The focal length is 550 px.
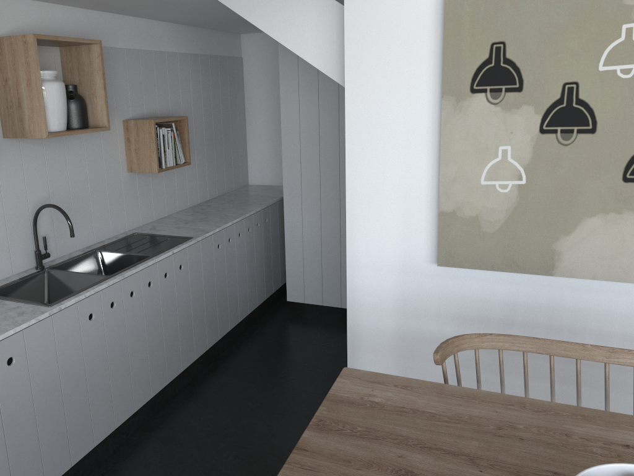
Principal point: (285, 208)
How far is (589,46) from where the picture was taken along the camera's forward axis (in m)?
2.18

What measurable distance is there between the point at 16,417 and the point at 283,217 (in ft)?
9.24

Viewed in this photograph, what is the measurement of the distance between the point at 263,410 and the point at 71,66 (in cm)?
222

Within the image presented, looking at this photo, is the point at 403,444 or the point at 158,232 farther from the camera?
the point at 158,232

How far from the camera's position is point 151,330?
3038 mm

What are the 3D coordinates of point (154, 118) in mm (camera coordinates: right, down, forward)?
(-871, -596, 3631)

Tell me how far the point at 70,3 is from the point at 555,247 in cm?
278

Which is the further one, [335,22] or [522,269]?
[335,22]

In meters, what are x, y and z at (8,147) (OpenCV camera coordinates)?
(-1.41, -0.31, 2.78)

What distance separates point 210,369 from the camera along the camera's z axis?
11.8ft

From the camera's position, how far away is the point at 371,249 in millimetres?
2780

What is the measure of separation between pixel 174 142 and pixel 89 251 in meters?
0.94

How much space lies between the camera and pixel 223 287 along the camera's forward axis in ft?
12.4

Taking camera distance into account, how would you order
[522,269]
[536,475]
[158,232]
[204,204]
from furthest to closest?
1. [204,204]
2. [158,232]
3. [522,269]
4. [536,475]

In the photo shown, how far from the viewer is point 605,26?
215cm

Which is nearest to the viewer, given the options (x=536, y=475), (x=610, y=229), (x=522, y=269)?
(x=536, y=475)

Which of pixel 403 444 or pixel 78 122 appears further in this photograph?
pixel 78 122

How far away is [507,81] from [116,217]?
2468mm

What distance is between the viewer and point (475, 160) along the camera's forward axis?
244cm

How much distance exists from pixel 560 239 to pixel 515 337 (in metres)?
0.74

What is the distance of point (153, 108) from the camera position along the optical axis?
3878 millimetres

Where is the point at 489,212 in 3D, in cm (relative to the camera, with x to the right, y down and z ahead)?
(92, 2, 247)

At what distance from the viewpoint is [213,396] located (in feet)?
10.8
